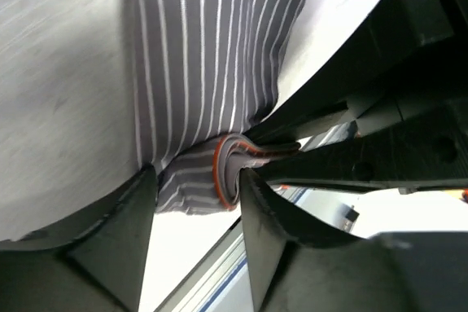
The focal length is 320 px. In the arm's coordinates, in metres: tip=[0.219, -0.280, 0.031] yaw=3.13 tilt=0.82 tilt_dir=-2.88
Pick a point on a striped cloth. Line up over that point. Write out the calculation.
Striped cloth: at (219, 2)
Where the gripper would land: (198, 172)
Gap right in the image ~ 0.022 m
Gap up in the image ~ 0.070 m
Image right, in the arm's axes = (cos(yaw), sin(yaw)) = (cos(3.13), sin(3.13)) = (-1.000, 0.012)
Image up, in the arm's axes = (-sin(yaw), cos(yaw)) = (-0.012, -1.000)
Move = gap right * image right + gap up * image up = 0.022 * (-1.000, 0.012) + 0.070 * (-0.012, -1.000) = (-0.023, -0.070) m
Target = tip + move = (0.219, -0.280) + (-0.023, -0.070) = (0.196, -0.350) m
Distance to move = sqrt((-0.023)**2 + (-0.070)**2) = 0.074 m
Lined up before moving (within 0.02 m)? 0.074 >= 0.02, so no
